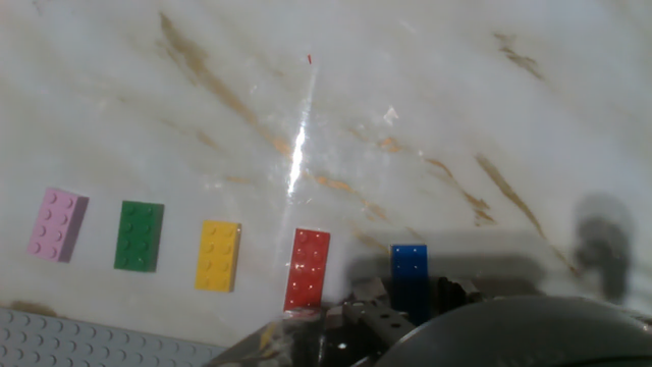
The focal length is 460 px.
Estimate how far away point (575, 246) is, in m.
0.223
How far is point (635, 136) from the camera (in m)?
0.226
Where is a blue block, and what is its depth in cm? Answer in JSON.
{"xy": [411, 283], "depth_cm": 21.6}
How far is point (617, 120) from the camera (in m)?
0.227
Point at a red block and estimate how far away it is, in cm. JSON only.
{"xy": [311, 241], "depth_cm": 21.9}
